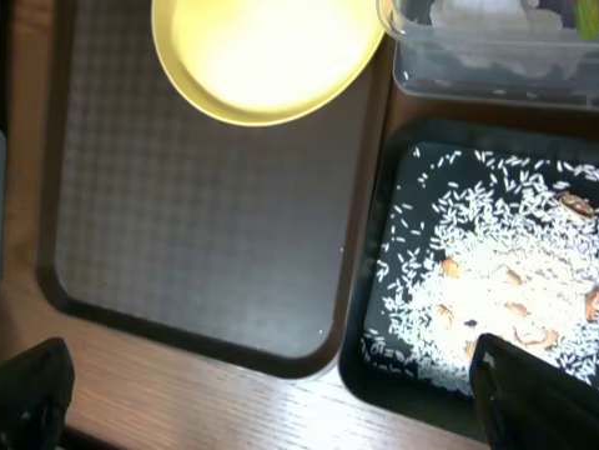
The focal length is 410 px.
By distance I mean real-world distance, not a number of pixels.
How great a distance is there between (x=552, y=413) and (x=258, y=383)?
0.279 m

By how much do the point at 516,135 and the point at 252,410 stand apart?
0.916 ft

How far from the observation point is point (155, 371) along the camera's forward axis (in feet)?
1.149

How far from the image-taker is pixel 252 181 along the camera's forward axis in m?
0.318

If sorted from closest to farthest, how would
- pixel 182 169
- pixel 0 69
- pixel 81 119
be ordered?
pixel 182 169, pixel 81 119, pixel 0 69

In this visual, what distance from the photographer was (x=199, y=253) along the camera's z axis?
1.091 ft

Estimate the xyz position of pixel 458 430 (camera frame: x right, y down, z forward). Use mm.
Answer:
(102, 133, 271)

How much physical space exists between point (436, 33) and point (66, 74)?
0.328 m

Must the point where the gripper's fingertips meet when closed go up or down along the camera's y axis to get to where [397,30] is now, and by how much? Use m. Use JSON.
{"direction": "up", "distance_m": 0.125}

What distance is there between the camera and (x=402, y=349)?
0.297 metres

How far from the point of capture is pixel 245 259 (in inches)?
12.69

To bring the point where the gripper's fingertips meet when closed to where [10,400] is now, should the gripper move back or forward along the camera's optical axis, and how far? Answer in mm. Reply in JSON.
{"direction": "back", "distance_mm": 25}

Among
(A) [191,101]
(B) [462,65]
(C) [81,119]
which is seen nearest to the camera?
(B) [462,65]

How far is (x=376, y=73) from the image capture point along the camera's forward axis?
29.0 cm

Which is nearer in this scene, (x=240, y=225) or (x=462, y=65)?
(x=462, y=65)

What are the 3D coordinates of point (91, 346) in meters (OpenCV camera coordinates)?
(-0.197, 0.116, 0.367)

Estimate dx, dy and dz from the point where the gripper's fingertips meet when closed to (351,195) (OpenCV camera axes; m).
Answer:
(0.046, -0.056, 0.205)

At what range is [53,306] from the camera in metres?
0.368

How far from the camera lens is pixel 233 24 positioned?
0.312 meters

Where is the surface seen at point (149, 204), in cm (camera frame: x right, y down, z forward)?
(-13.1, -1.8, 34.2)

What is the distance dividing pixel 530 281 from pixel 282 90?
0.215 meters

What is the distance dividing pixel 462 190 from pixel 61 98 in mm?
354

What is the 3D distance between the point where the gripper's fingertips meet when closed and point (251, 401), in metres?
0.259

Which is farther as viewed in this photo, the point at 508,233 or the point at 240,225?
the point at 240,225

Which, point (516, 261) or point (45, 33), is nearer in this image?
point (516, 261)

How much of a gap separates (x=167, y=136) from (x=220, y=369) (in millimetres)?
200

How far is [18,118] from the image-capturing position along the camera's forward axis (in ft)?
1.228
